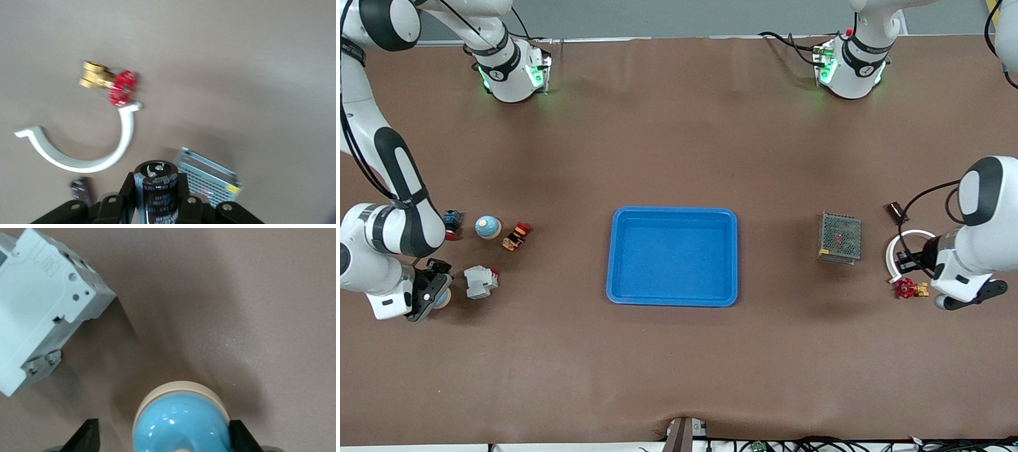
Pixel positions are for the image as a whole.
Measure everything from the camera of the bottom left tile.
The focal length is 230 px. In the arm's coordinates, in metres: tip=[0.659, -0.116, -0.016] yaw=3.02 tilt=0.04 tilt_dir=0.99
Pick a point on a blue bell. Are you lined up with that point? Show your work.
Blue bell: at (181, 432)
Going straight down, the gripper lands at: (164, 422)
Offset right in the picture ≈ 0.013 m
Offset up in the picture ≈ 0.019 m (measured in the arm's xy plane; from this camera angle, the point appears below the landing spot)
Picture right, in the arm's axes = (cos(yaw), sin(yaw)) = (cos(3.02), sin(3.02)) = (-0.993, 0.121)
Picture up, in the arm's axes = (-sin(yaw), cos(yaw)) = (-0.121, -0.993)
Move = offset right · picture right + offset up · picture up = 0.013 · (-0.993, 0.121) + 0.019 · (-0.121, -0.993) = (-0.015, -0.017) m
Target = tip + move = (0.659, -0.116) + (-0.015, -0.017) = (0.644, -0.133) m
Length of the move = √((-0.015)² + (-0.017)²) = 0.023 m
Lined up (within 0.02 m)? 0.023 ≥ 0.02, so no
